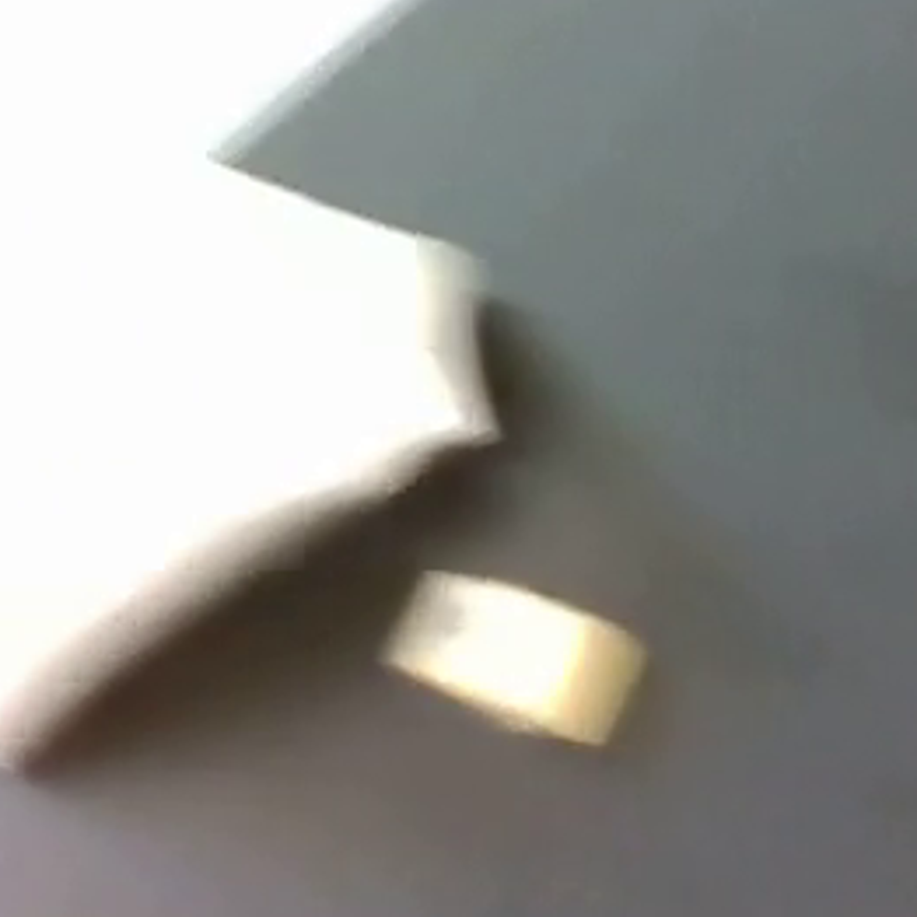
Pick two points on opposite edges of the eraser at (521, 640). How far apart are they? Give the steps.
Real size ≈ 2.6 cm
Endpoints: (490, 720), (539, 597)
Size in the image = √((539 − 490)² + (720 − 597)²) = 132 px
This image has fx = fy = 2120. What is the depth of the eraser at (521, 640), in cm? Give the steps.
Depth = focal length × real size ÷ size in the image = 2120 × 2.6 ÷ 132 = 41.8 cm
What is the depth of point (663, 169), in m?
0.468
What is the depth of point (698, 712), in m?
0.374
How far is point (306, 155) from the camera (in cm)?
59.8
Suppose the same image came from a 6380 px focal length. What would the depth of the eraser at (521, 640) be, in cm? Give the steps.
Depth = focal length × real size ÷ size in the image = 6380 × 2.6 ÷ 132 = 125.7 cm
